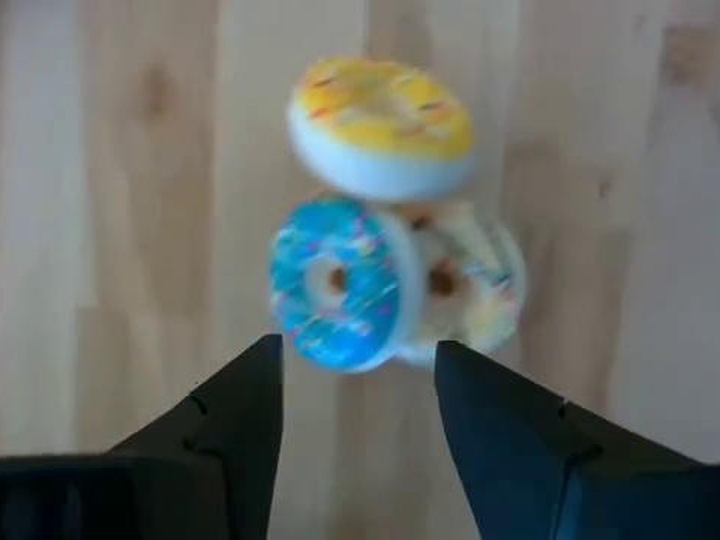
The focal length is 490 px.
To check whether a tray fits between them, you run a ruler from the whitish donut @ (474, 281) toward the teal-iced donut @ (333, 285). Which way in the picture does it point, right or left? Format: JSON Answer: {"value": "left"}
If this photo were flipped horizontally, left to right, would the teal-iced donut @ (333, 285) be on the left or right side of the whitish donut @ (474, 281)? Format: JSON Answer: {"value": "right"}
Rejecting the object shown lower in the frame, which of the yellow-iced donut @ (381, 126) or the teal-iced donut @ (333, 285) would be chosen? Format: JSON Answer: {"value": "the yellow-iced donut"}
